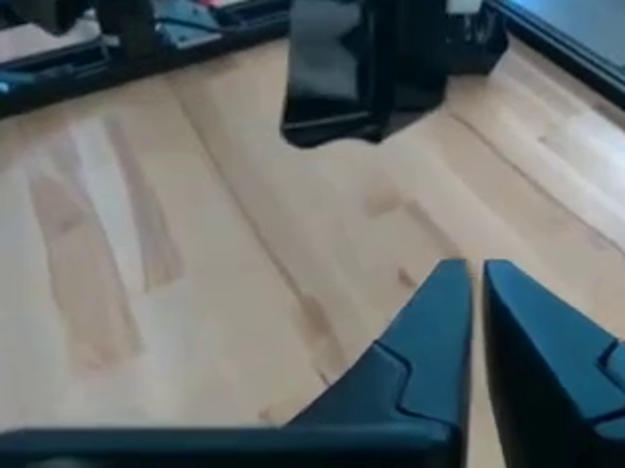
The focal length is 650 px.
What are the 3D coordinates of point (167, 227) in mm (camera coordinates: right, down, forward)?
(-108, -6, 530)

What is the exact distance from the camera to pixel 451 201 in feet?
1.676

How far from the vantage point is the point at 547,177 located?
1.691ft

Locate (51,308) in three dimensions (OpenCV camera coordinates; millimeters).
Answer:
(-174, 49, 487)

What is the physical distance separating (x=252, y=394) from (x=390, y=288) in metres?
0.115

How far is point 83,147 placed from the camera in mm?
617

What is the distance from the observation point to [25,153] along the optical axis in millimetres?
622

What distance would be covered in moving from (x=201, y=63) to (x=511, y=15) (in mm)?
339

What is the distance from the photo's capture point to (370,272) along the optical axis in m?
0.471

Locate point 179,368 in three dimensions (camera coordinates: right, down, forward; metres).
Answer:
(-0.080, 0.083, 0.436)

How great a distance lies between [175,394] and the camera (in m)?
0.423

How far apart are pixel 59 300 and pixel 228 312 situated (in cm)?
12.0

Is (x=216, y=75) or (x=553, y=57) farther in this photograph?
(x=216, y=75)

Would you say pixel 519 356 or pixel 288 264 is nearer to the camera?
pixel 519 356

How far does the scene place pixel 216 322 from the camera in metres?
0.458

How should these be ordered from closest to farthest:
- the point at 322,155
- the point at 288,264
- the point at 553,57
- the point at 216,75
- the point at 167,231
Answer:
1. the point at 288,264
2. the point at 167,231
3. the point at 322,155
4. the point at 553,57
5. the point at 216,75

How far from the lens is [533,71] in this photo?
630 millimetres

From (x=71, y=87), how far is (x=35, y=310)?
0.273 m

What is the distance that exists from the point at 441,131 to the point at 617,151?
0.514 feet

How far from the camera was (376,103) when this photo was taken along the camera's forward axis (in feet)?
0.854

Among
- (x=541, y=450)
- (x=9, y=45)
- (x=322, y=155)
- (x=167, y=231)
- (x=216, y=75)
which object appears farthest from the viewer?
(x=9, y=45)

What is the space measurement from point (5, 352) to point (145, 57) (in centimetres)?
33.8

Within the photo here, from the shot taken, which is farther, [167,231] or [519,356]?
[167,231]
